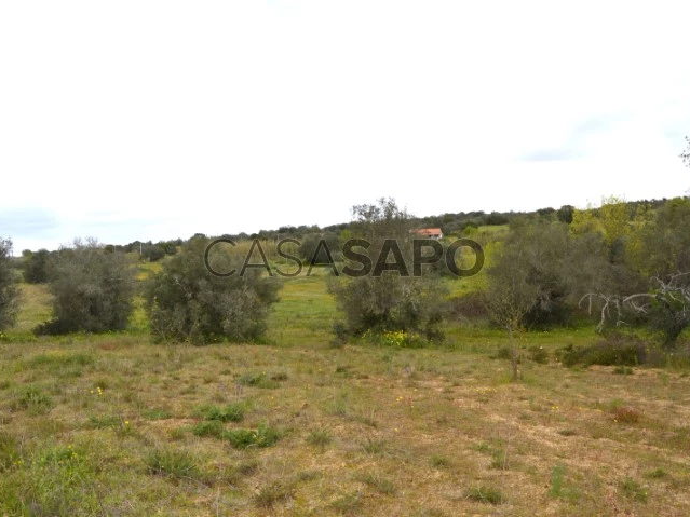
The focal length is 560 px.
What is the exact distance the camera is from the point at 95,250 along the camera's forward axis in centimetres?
2838

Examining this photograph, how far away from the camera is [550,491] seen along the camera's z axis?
6.54 metres

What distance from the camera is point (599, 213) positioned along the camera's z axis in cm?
4683

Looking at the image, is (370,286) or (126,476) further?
(370,286)

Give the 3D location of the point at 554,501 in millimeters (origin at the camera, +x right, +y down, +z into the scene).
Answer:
(2361, 2739, 6322)

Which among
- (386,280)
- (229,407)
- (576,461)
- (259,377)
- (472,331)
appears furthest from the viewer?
(472,331)

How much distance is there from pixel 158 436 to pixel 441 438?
171 inches

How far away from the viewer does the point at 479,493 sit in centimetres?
637

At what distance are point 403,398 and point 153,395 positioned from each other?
17.1ft

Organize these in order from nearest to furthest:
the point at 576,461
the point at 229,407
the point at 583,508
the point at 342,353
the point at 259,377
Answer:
1. the point at 583,508
2. the point at 576,461
3. the point at 229,407
4. the point at 259,377
5. the point at 342,353

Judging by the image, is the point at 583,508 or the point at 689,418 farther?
the point at 689,418

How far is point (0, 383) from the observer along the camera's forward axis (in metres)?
12.3

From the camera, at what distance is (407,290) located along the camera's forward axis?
2306 centimetres

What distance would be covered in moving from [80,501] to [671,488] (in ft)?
22.1

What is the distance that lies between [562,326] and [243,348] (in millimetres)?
18378

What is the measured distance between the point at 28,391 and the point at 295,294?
129 ft

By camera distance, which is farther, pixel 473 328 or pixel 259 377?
pixel 473 328

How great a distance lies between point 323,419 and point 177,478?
3462mm

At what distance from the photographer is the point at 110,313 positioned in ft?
90.3

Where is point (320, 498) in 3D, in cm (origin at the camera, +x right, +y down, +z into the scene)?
(-28, 268, 627)

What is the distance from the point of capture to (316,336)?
26.3m

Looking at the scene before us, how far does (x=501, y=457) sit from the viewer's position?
7.78 metres

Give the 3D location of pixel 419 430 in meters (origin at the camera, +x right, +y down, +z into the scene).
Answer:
(1.26, 2.89, 9.45)
